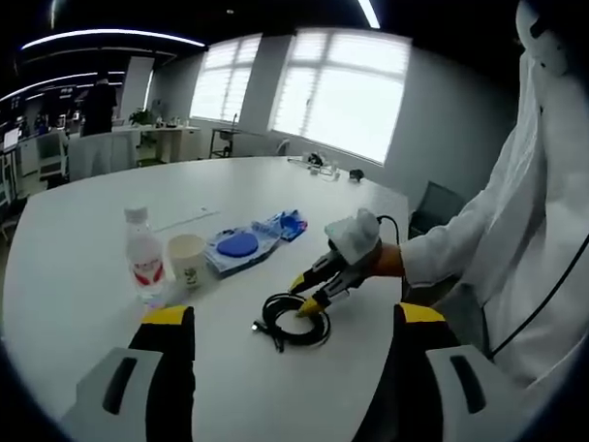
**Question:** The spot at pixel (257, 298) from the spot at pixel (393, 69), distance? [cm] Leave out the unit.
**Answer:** 271.6

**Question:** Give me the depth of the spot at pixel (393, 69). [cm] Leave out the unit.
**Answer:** 173.5

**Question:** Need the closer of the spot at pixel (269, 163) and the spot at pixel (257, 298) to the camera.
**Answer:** spot at pixel (257, 298)

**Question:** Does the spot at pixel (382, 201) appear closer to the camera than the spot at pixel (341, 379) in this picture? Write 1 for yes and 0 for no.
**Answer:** 0

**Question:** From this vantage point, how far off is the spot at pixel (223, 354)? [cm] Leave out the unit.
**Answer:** 23.5

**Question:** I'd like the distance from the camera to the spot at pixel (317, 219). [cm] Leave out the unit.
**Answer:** 73.2

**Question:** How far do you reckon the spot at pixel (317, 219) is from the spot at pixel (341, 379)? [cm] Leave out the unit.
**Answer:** 55.6

